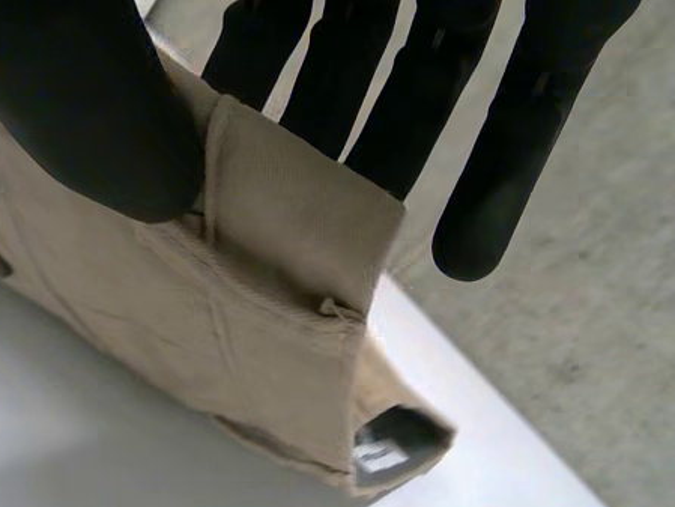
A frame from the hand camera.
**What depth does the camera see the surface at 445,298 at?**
about 697 millimetres

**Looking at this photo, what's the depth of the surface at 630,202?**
about 618 millimetres

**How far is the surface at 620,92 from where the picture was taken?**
about 625 millimetres

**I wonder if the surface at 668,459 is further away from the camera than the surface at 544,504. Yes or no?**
yes

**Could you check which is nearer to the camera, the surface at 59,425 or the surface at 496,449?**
the surface at 59,425

